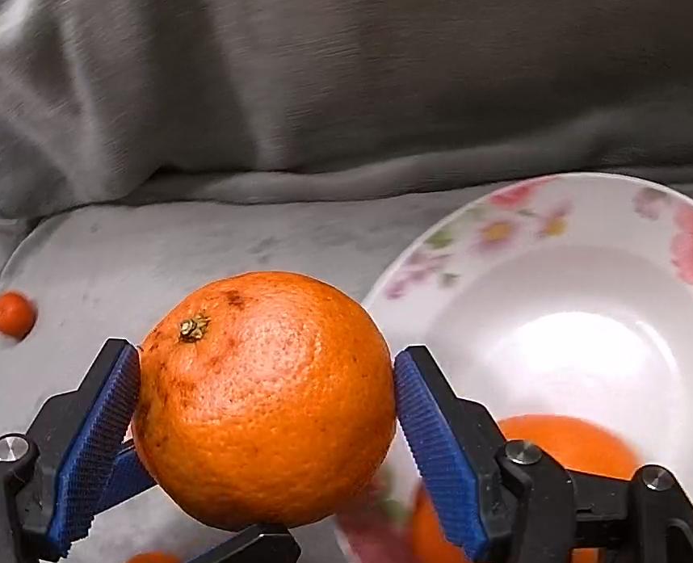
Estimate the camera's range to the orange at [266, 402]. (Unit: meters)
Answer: 0.104m
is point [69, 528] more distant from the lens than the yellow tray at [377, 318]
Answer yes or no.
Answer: The camera can't see the yellow tray from here.
